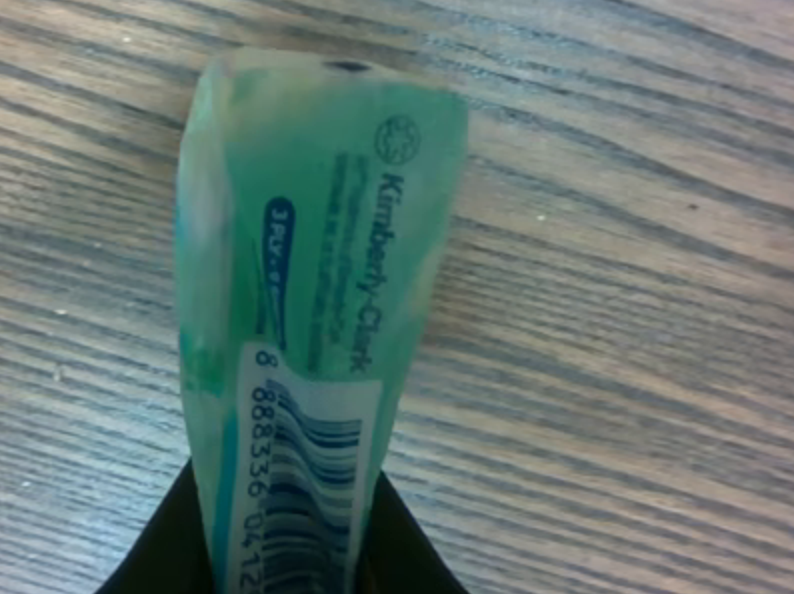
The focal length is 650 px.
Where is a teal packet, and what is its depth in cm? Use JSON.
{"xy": [323, 139], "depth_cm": 6.0}
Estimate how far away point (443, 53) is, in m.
0.108
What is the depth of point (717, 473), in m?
0.120
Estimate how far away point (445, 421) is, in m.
0.121
